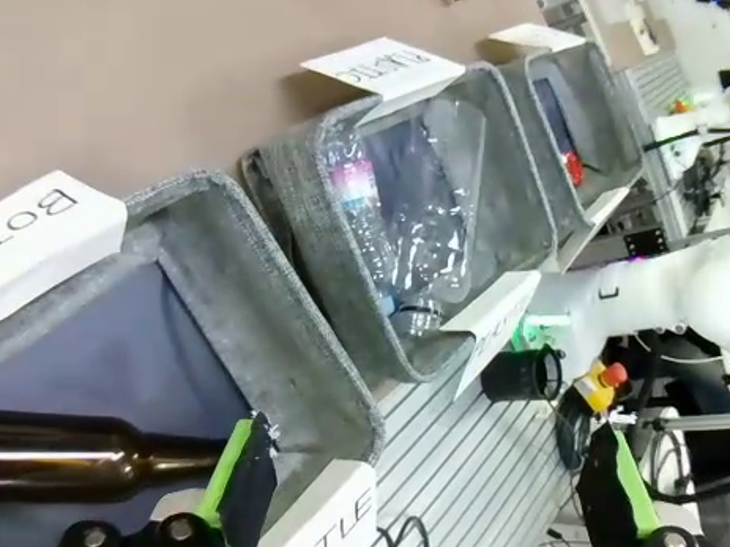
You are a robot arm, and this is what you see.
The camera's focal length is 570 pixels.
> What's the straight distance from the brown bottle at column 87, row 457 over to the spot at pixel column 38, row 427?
Somewhere around 36 mm.
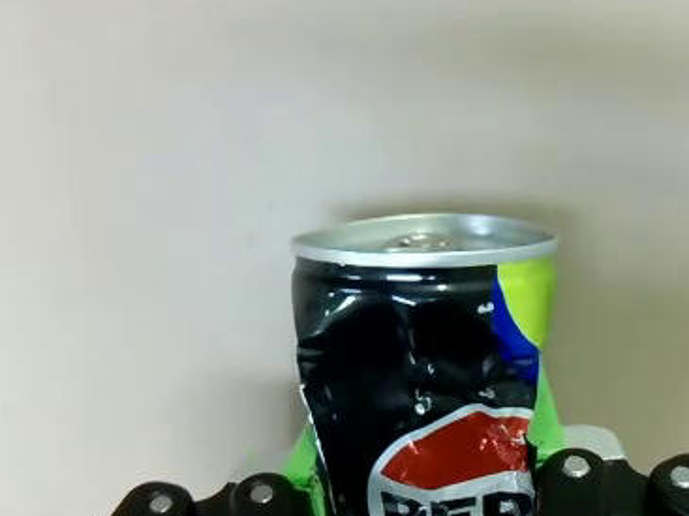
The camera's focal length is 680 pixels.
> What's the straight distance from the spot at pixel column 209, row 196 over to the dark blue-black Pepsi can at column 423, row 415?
Somewhere around 80 mm.
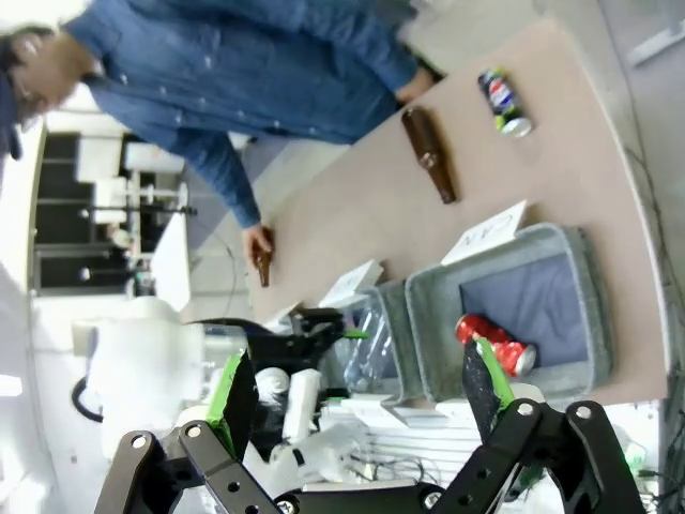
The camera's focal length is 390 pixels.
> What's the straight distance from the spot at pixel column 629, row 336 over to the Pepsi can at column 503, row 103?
Somewhere around 382 mm.
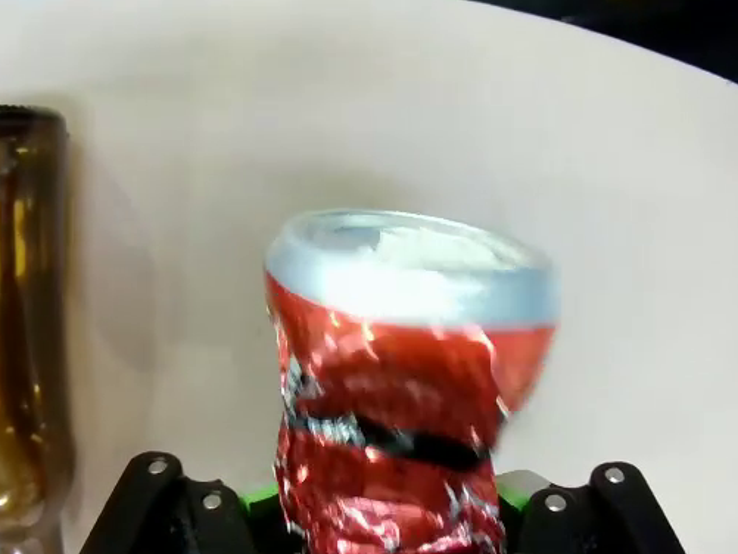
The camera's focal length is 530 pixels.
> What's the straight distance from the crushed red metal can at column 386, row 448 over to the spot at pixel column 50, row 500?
Somewhere around 108 mm.
